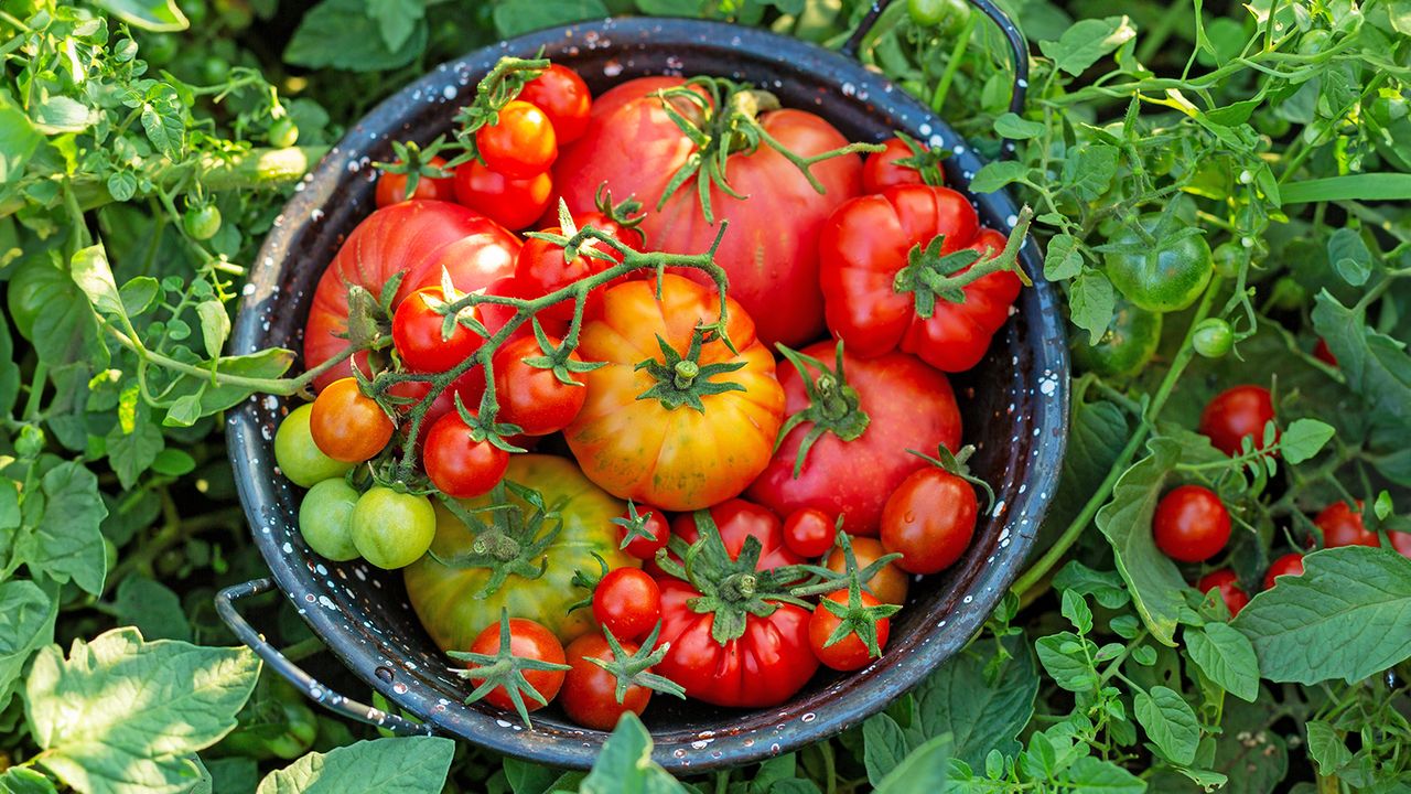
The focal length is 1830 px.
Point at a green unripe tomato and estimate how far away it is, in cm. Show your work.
Location: (1120, 342)
Edges: (1079, 366), (1160, 318)
Apparent size = √((1160 - 1079)² + (366 - 318)²) = 94 px
True size ≈ 3.6 cm
Depth = focal length × true size / apparent size = 1830 × 3.6 / 94 = 70.1 cm
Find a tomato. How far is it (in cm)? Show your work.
Location: (755, 220)
Edges: (589, 124), (817, 256)
Apparent size = √((817 - 589)² + (256 - 124)²) = 263 px
True size ≈ 9.8 cm
Depth = focal length × true size / apparent size = 1830 × 9.8 / 263 = 68.2 cm
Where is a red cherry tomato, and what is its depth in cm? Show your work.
Location: (928, 521)
Edges: (905, 569), (951, 473)
Apparent size = √((951 - 905)² + (569 - 473)²) = 106 px
True size ≈ 3.8 cm
Depth = focal length × true size / apparent size = 1830 × 3.8 / 106 = 65.6 cm
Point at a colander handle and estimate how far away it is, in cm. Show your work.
Location: (298, 673)
Edges: (216, 597), (424, 735)
Apparent size = √((424 - 216)² + (735 - 597)²) = 250 px
True size ≈ 8.2 cm
Depth = focal length × true size / apparent size = 1830 × 8.2 / 250 = 60.0 cm
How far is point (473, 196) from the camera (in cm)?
67.3
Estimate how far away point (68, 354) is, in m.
0.71
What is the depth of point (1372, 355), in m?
0.70
